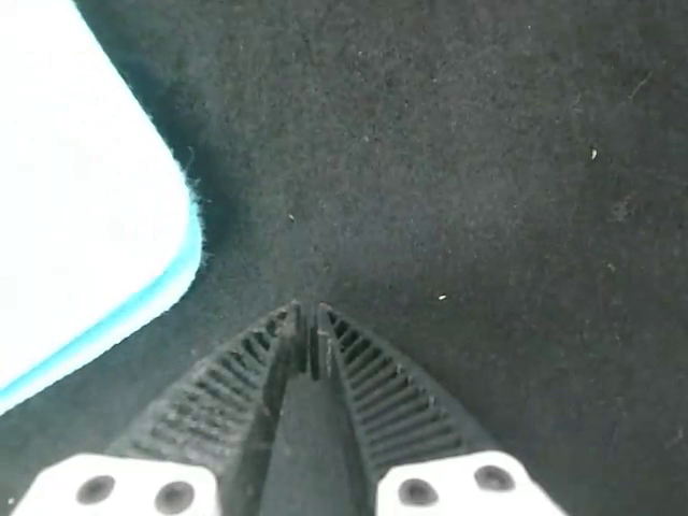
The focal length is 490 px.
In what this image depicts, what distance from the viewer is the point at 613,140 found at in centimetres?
14.5

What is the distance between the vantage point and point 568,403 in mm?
142

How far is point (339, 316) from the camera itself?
12.2 cm

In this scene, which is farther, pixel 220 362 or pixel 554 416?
pixel 554 416

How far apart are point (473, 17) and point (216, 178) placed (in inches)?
3.64

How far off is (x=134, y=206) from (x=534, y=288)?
0.404ft

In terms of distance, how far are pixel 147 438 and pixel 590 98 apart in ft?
0.48

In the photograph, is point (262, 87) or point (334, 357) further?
point (262, 87)

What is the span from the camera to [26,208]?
0.498ft

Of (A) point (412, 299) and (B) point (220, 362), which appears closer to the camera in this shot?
(B) point (220, 362)

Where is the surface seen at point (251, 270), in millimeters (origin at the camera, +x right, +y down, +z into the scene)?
(-27, 5, 149)

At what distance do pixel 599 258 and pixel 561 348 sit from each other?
0.03 meters

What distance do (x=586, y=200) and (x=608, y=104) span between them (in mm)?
29

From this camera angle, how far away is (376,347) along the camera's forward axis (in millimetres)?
112

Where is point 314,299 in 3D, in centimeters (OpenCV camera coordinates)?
(-0.7, 1.4, 14.7)

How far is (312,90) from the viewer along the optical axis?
150 millimetres

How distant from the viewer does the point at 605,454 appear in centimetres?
14.1

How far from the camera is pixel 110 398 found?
0.491ft

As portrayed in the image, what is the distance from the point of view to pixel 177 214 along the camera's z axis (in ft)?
0.49

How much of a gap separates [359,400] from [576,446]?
82 mm

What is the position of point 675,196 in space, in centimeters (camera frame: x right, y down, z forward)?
(9.9, -1.7, 14.3)
